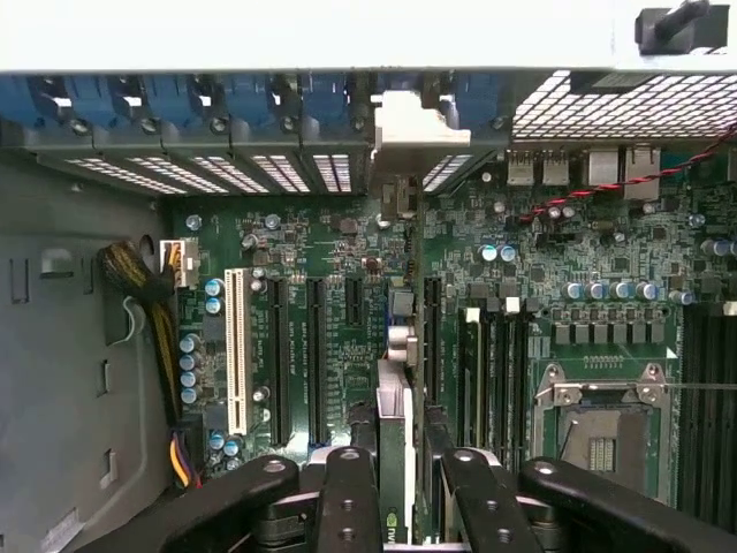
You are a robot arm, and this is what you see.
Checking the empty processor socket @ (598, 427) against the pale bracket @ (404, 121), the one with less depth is the pale bracket.
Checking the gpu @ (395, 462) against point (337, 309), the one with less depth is the gpu @ (395, 462).
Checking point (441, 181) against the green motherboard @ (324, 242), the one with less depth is point (441, 181).
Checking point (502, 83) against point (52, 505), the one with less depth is point (502, 83).
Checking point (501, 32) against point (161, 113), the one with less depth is point (501, 32).
